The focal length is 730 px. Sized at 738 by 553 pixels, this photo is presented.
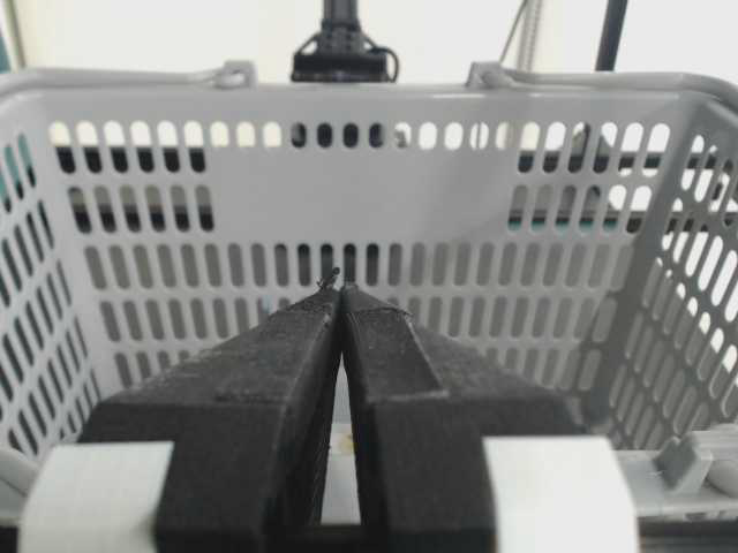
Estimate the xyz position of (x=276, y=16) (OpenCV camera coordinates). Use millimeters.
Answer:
(-119, -382, 1095)

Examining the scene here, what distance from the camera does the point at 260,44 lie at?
1.116 metres

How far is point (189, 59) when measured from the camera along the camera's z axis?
44.45 inches

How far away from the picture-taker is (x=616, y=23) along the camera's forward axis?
3.694 feet

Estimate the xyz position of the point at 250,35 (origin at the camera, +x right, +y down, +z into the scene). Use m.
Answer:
(-0.158, -0.358, 1.108)

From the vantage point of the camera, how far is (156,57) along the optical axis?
1128 mm

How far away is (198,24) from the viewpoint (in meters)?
1.103

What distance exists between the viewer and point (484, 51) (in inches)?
44.43

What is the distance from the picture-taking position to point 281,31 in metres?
1.106

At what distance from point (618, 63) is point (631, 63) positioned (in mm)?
21

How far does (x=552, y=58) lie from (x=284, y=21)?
1.399 ft

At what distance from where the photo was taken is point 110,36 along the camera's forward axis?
1.115 meters

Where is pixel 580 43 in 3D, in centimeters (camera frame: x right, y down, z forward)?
(35.4, -36.0, 115.2)

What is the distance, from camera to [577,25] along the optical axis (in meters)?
1.137
